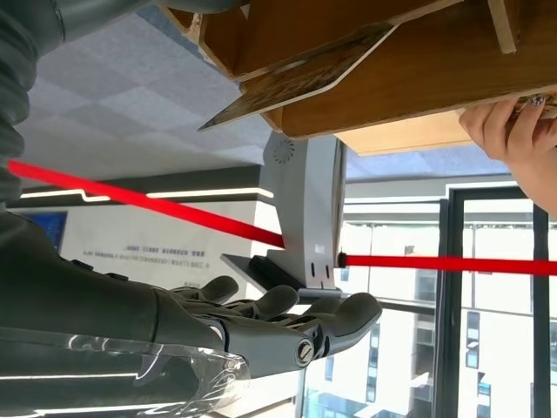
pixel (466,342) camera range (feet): 9.4
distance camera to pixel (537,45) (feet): 0.4
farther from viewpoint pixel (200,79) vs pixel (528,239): pixel (528,239)
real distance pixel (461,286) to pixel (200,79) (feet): 7.9
